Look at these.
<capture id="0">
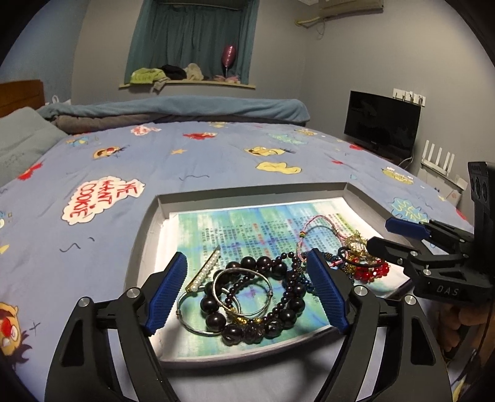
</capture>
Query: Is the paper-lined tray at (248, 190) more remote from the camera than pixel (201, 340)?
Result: yes
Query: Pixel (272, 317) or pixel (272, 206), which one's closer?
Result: pixel (272, 317)
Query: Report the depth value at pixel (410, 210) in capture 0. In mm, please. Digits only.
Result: 292
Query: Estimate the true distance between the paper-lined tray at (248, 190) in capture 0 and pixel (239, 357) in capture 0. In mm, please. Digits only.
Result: 198
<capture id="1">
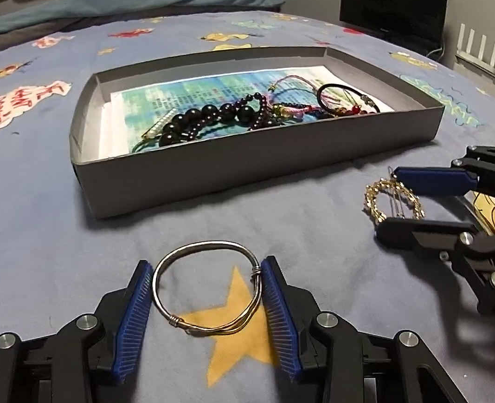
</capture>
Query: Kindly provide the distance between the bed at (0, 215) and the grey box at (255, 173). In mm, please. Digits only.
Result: 163
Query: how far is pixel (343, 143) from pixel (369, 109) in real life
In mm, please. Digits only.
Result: 122
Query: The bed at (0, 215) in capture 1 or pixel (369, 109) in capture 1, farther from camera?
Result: pixel (369, 109) in capture 1
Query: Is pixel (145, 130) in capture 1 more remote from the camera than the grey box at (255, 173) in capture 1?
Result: yes
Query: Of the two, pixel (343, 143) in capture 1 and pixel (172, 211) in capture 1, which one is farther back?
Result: pixel (343, 143) in capture 1
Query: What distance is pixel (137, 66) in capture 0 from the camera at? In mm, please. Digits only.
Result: 1455
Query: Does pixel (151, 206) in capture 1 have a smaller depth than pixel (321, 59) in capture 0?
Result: yes
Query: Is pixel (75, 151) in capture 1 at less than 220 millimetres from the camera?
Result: yes
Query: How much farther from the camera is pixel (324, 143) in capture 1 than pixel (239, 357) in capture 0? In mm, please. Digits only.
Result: 89
